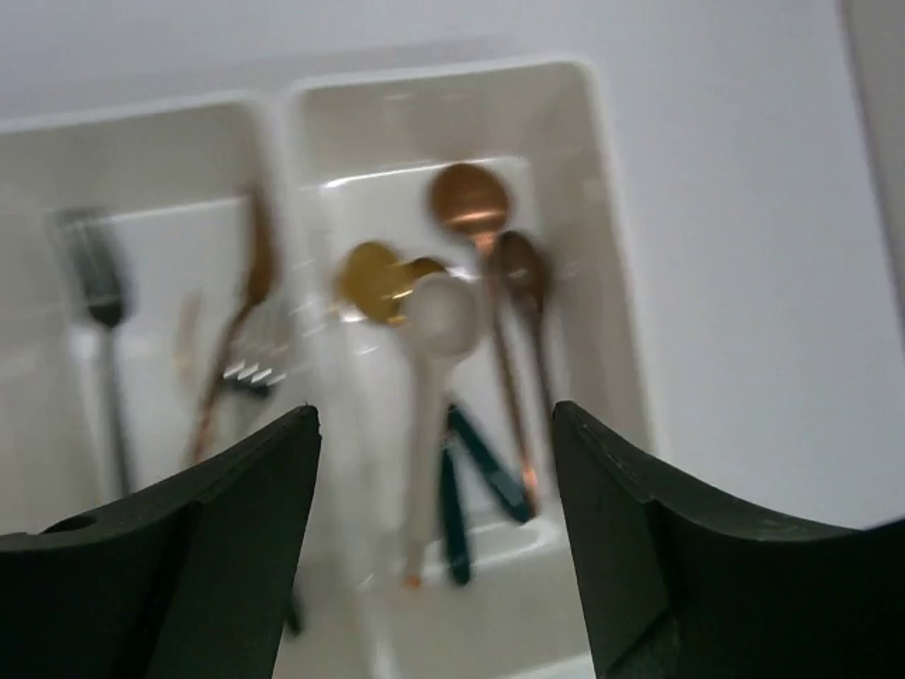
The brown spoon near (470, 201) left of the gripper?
no
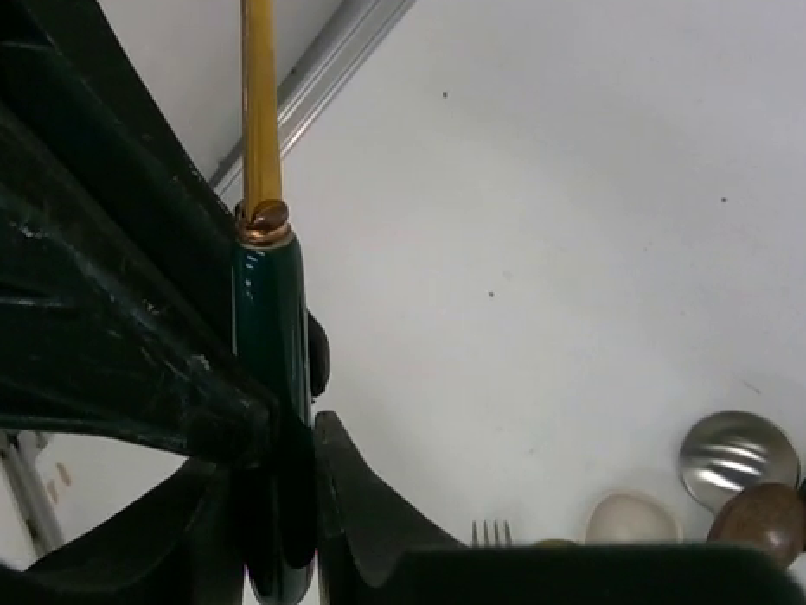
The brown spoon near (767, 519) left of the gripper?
no
